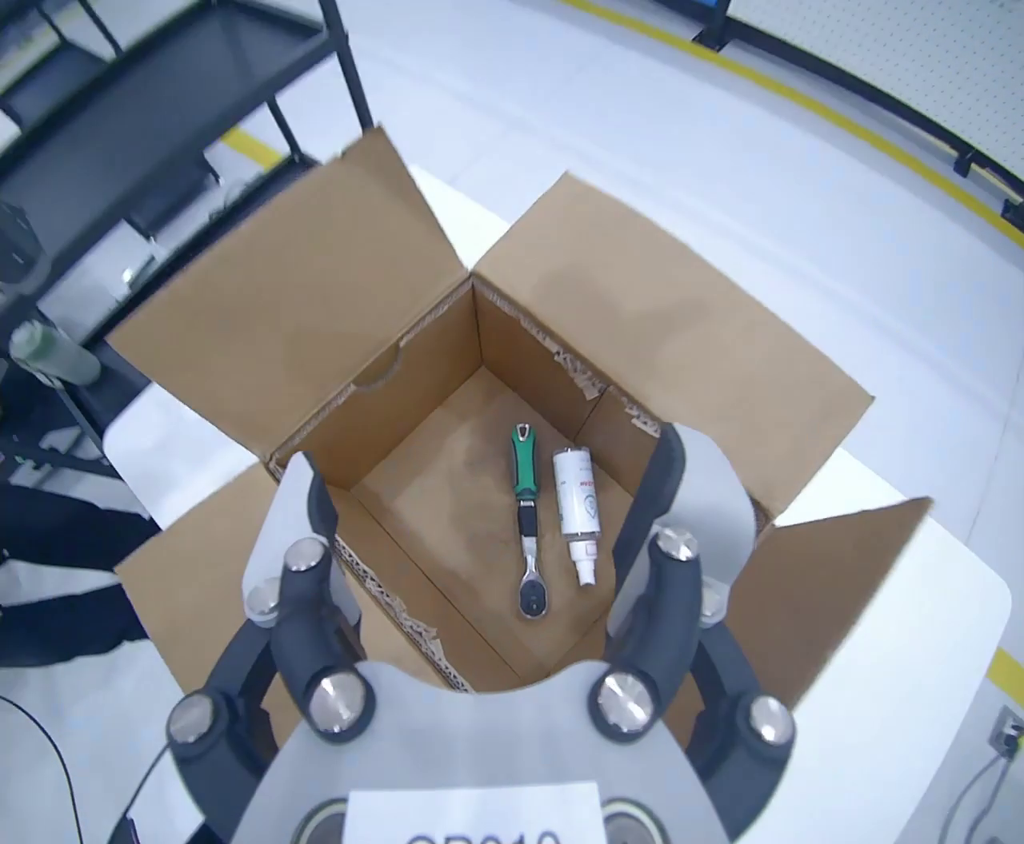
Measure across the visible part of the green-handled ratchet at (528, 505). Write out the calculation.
Physical size ≈ 19.4 cm
Edge pixels: (524, 422), (534, 618)
Apparent size = √((534 - 524)² + (618 - 422)²) = 196 px
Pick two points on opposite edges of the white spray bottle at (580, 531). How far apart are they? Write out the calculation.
Physical size ≈ 13.4 cm
Edge pixels: (570, 447), (588, 586)
Apparent size = √((588 - 570)² + (586 - 447)²) = 140 px
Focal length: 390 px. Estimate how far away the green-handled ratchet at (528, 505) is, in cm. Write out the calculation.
Depth = focal length × physical size / apparent size = 390 × 19.4 / 196 = 38.6 cm
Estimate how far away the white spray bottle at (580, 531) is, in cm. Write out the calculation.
Depth = focal length × physical size / apparent size = 390 × 13.4 / 140 = 37.3 cm
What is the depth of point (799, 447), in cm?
26.8
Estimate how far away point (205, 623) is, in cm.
24.1
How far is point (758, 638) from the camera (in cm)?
18.9
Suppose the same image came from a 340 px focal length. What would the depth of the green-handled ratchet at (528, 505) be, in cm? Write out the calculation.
Depth = focal length × physical size / apparent size = 340 × 19.4 / 196 = 33.7 cm
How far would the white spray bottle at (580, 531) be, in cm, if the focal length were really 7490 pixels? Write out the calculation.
Depth = focal length × physical size / apparent size = 7490 × 13.4 / 140 = 716.9 cm
